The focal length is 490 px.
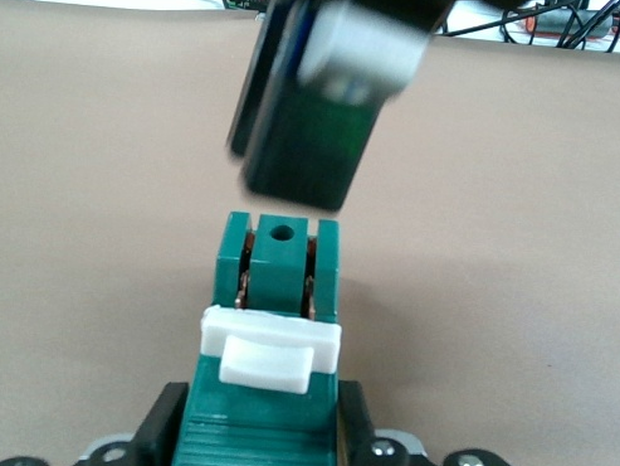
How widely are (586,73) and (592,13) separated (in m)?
0.17

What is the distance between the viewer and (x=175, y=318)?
194mm

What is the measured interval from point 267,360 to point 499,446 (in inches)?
3.51

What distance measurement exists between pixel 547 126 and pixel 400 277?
22.0 centimetres

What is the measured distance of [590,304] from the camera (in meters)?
0.22

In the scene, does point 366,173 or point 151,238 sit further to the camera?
point 366,173

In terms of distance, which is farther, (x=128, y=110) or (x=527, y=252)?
(x=128, y=110)

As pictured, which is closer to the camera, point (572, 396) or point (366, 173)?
point (572, 396)

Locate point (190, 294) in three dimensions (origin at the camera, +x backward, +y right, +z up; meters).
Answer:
(-0.204, -0.050, -0.026)

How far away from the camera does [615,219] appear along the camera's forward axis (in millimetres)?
275

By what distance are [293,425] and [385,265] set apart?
0.11 m

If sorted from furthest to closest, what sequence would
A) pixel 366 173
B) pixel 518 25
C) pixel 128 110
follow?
pixel 518 25 > pixel 128 110 > pixel 366 173

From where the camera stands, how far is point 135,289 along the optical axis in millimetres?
204

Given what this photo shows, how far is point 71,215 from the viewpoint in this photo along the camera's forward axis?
0.24 m

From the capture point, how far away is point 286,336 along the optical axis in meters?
0.13

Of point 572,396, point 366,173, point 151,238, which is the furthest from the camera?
point 366,173

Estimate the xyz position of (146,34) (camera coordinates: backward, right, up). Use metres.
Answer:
(-0.455, -0.156, 0.189)

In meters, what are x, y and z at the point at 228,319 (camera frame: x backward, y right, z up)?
(-0.137, -0.023, -0.024)

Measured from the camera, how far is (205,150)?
0.972 feet

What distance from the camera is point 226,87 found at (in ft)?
1.22

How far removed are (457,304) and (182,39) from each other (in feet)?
1.20

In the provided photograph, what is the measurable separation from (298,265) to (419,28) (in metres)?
0.08

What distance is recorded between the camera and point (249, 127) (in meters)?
0.15
